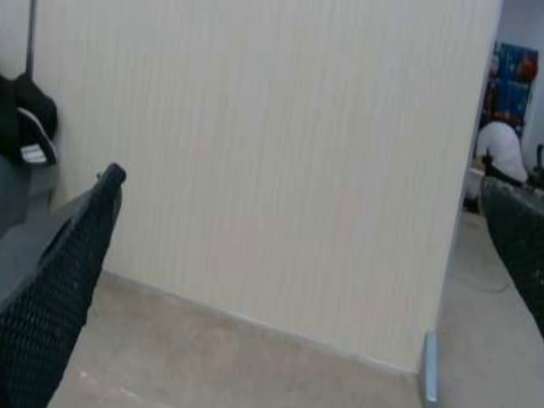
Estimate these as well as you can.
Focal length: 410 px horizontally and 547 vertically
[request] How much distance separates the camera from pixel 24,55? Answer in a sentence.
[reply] Pixel 24,55 sits 1.270 m from the camera.
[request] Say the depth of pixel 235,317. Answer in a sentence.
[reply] Pixel 235,317 sits 1.277 m from the camera.
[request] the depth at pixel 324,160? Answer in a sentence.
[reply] As far as I can tell, pixel 324,160 is 1.178 m from the camera.
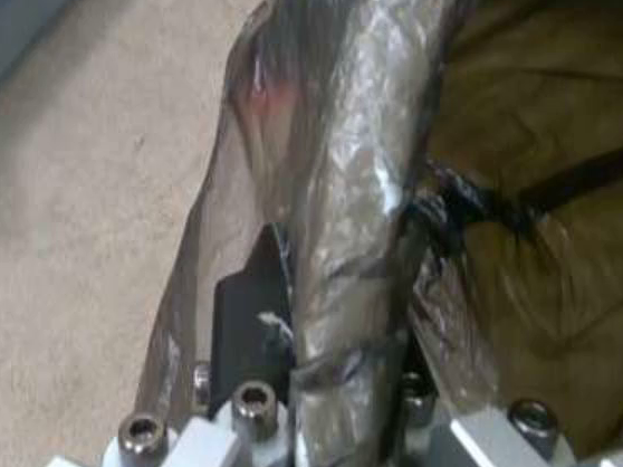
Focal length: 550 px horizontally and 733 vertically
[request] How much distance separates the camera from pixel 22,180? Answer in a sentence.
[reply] Pixel 22,180 sits 0.544 m from the camera.
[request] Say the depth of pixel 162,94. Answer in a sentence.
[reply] Pixel 162,94 sits 0.644 m from the camera.
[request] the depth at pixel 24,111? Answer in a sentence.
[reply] As far as I can tell, pixel 24,111 is 0.593 m from the camera.
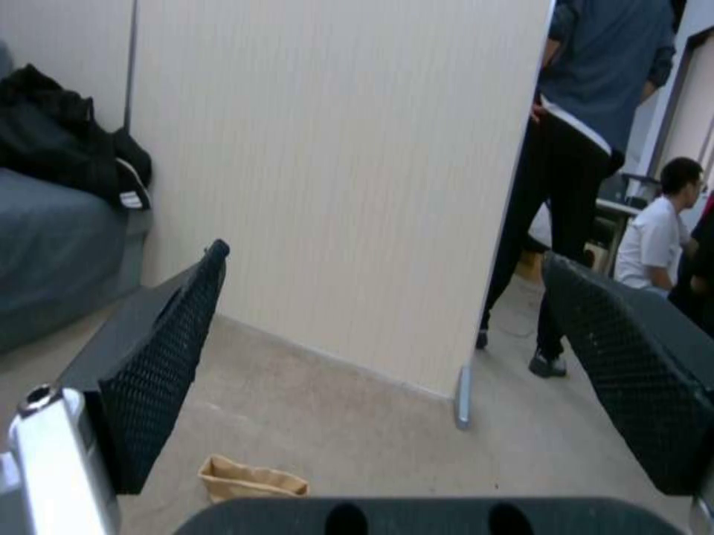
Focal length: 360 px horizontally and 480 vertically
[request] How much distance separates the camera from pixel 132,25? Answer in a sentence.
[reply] Pixel 132,25 sits 1.214 m from the camera.
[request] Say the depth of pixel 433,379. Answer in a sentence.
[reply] Pixel 433,379 sits 1.297 m from the camera.
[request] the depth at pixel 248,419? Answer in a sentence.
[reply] As far as I can tell, pixel 248,419 is 0.932 m from the camera.
